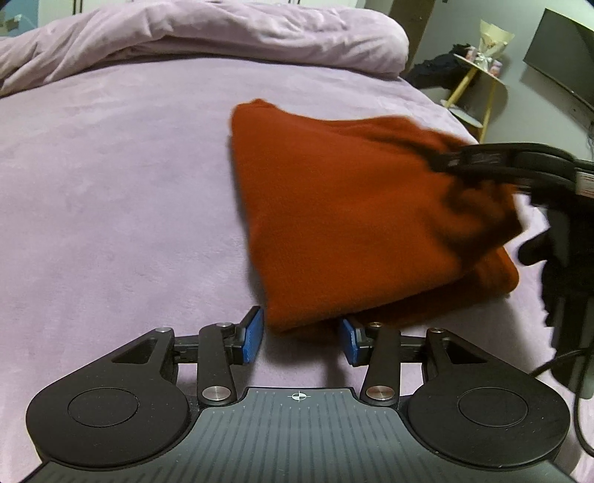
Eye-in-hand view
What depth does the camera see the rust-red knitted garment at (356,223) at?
15.4 centimetres from the camera.
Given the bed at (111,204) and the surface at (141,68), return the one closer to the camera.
Should be the bed at (111,204).
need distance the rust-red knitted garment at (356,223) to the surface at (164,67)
It comes to 58.3 centimetres.
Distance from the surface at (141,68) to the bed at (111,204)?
Roughly 47.8 centimetres.
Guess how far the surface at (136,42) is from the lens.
The depth is 45.1 centimetres.
